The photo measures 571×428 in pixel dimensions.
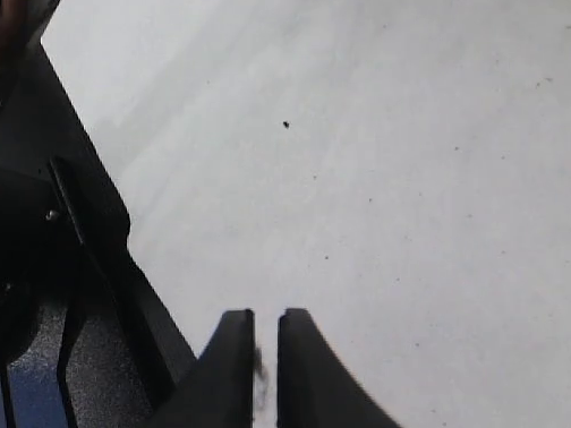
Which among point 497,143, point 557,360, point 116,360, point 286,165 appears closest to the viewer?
point 557,360

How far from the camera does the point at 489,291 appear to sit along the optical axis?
184 mm

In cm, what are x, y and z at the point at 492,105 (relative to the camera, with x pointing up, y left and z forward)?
(3.9, -7.4, 19.9)

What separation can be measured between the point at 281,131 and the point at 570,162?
0.443 feet

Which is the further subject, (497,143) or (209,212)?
(209,212)

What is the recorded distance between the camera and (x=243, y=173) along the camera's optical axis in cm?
28.7

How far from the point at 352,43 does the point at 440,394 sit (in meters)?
0.154

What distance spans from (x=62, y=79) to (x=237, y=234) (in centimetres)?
31.7

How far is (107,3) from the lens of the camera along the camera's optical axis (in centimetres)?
47.4

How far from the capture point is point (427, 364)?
0.193 m

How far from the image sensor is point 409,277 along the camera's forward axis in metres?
0.206

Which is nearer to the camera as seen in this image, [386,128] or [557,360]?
[557,360]

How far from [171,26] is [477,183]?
0.868ft

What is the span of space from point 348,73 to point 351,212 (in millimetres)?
67

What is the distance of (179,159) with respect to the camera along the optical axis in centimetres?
33.2

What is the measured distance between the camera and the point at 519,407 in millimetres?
171

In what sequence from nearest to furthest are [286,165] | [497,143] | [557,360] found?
[557,360] < [497,143] < [286,165]

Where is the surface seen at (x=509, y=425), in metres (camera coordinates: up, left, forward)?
(-0.062, -0.066, 0.172)

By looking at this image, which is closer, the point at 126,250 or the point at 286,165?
the point at 286,165

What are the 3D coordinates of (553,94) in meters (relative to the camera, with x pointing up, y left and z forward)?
(0.040, -0.088, 0.185)

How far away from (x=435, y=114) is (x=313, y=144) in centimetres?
6.2

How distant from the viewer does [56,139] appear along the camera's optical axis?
475mm

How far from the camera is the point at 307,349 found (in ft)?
0.322
